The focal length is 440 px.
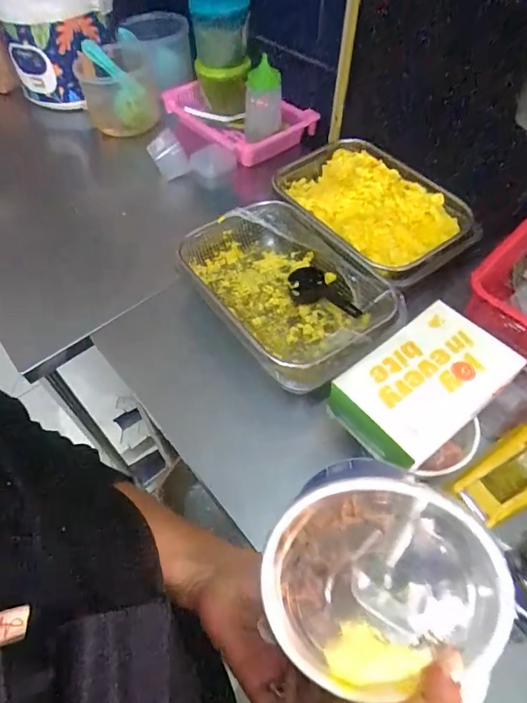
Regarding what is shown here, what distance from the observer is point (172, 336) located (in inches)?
28.26

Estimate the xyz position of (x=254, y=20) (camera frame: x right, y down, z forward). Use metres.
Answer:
(-0.020, -0.677, 0.884)

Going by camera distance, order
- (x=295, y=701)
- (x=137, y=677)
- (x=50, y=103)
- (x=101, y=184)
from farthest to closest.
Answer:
(x=101, y=184) > (x=50, y=103) > (x=295, y=701) > (x=137, y=677)

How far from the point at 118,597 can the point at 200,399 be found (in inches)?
19.80

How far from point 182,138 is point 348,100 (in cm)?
38.2

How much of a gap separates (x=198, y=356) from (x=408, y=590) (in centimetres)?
52.7

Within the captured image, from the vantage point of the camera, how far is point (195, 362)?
722 mm

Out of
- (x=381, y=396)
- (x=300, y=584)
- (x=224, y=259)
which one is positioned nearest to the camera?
(x=300, y=584)

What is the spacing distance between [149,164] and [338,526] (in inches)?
42.37

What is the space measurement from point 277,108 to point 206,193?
21.6 cm

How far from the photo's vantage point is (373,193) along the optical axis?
738 mm

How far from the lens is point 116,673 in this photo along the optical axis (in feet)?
0.690

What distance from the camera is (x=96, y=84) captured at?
0.971m

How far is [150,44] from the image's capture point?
98.2 centimetres

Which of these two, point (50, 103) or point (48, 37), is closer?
point (48, 37)

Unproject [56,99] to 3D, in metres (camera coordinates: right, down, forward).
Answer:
(-0.519, -0.631, 1.054)

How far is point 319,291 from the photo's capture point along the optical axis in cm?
66.0

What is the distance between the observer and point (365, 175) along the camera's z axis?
75.3 cm

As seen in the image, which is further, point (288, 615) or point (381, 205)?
point (381, 205)

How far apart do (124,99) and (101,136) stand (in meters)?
0.119

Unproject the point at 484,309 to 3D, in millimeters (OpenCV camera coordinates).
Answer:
(304, -60, 631)

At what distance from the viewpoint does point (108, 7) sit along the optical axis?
904 millimetres

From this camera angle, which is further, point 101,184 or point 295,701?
point 101,184
